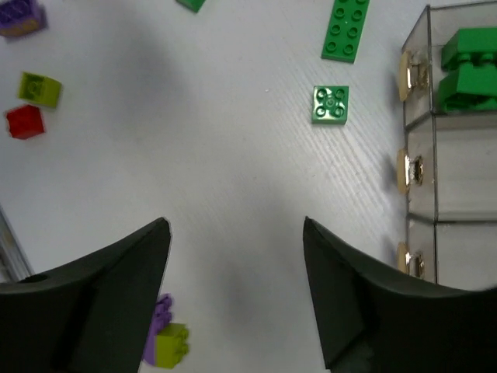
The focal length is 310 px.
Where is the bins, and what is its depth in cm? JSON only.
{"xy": [450, 155], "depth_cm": 27.2}
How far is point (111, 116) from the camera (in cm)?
34.5
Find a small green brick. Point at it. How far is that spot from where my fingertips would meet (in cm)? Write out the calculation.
Where the fingertips would meet: pixel (235, 224), depth: about 14.9 cm
Small green brick: pixel (331, 105), depth: about 27.6 cm
Ahead = object depth - fingertip depth = 27.6 - 14.9 = 12.7 cm
Right of the fingertips: about 8.1 cm
Down from the fingertips: about -9.5 cm
Total distance = sqrt(ahead^2 + right^2 + down^2) = sqrt(12.7^2 + 8.1^2 + (-9.5)^2) = 17.8 cm
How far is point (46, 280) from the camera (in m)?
0.073
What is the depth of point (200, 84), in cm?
32.2
